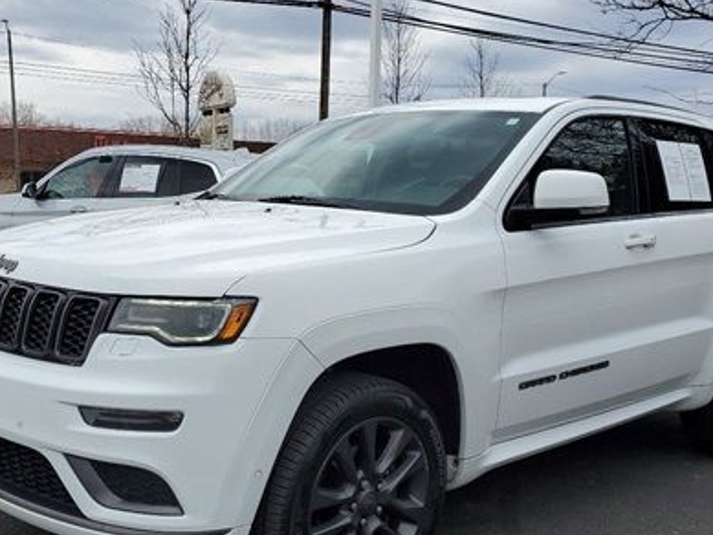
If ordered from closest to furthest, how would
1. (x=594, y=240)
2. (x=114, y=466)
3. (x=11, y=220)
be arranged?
1. (x=114, y=466)
2. (x=594, y=240)
3. (x=11, y=220)

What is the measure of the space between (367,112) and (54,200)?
6.73 meters

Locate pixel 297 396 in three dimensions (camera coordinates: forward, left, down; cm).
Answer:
(270, 18, 39)

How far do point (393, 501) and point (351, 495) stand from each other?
200 millimetres

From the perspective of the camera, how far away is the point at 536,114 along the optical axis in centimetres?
390

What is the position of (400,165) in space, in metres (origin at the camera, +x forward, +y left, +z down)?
(3.87, -0.18, -0.43)

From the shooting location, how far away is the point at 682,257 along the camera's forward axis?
4335 millimetres

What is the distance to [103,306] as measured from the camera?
2.62 m

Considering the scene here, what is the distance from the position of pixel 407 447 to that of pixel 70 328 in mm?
1210

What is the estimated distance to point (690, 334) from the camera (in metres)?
4.41

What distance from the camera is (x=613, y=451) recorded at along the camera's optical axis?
16.6ft

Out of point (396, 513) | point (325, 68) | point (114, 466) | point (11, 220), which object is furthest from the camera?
point (325, 68)

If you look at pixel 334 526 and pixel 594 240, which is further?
pixel 594 240

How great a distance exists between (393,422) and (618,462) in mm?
2296

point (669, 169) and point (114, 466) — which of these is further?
point (669, 169)

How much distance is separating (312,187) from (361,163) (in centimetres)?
24

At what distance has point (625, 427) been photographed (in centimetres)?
557

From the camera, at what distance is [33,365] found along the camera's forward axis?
269 cm

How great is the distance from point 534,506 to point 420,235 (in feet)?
5.33

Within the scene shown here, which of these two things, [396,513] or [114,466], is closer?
[114,466]

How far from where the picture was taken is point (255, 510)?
2.65 metres

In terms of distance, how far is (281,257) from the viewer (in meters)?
2.79

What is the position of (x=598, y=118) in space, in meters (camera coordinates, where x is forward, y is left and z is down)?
(4.15, -1.08, -0.66)
